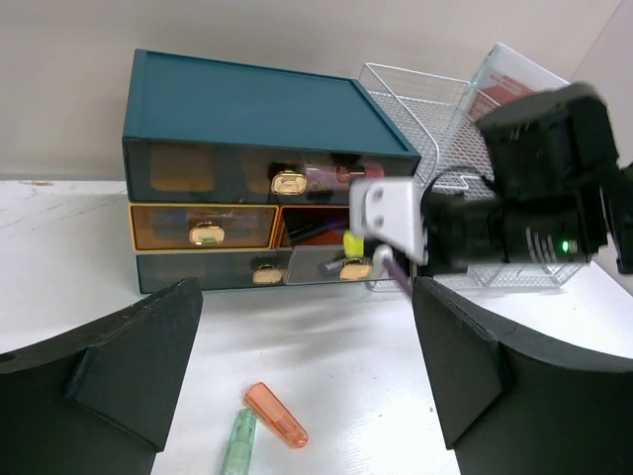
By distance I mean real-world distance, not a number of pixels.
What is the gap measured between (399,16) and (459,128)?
0.232 meters

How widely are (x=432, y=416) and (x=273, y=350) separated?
213 mm

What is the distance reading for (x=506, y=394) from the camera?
7.4cm

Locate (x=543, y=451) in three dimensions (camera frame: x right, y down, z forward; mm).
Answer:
(39, 36, 66)

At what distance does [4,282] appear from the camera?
46.8 centimetres

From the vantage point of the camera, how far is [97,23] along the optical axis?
0.531 metres

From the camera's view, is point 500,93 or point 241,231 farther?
point 500,93

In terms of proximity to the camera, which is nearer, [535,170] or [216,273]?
[535,170]

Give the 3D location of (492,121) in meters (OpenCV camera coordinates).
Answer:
(0.116, -0.082, 0.258)

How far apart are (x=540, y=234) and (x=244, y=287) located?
0.384m

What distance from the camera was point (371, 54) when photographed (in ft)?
2.237

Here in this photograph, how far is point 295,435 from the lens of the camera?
0.410 metres

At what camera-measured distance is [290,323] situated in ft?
1.725

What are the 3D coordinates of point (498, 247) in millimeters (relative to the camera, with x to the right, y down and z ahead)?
(136, 4, 292)

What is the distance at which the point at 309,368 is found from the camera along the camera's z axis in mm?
482

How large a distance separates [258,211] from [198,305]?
12.46 inches

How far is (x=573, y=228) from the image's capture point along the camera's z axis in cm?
25.1

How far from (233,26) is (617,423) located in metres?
0.664

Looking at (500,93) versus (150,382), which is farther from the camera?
(500,93)

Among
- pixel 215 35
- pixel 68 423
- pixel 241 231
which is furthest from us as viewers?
pixel 215 35

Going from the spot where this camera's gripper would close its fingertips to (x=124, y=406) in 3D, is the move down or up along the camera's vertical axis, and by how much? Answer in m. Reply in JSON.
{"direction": "down", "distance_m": 0.023}

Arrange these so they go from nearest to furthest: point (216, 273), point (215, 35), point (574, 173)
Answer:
1. point (574, 173)
2. point (216, 273)
3. point (215, 35)

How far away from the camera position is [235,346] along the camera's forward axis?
0.480 metres

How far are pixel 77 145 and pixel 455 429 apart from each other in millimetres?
719

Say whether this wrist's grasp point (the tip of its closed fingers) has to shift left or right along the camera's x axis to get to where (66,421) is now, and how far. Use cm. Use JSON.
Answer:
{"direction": "left", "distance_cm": 4.1}

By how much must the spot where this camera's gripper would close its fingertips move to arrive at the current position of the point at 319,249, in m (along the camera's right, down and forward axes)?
(0.007, -0.007, 0.370)

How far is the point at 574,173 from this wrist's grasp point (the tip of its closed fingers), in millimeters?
196
